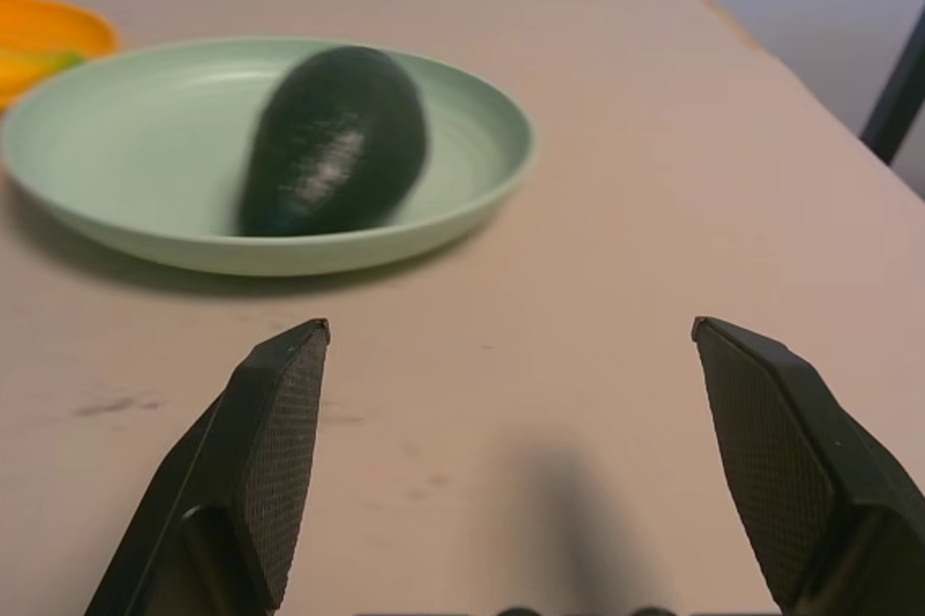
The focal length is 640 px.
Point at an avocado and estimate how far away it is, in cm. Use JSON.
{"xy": [334, 140], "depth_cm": 20.0}
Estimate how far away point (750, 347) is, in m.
0.106
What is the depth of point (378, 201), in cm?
21.0
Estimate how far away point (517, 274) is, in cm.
23.8
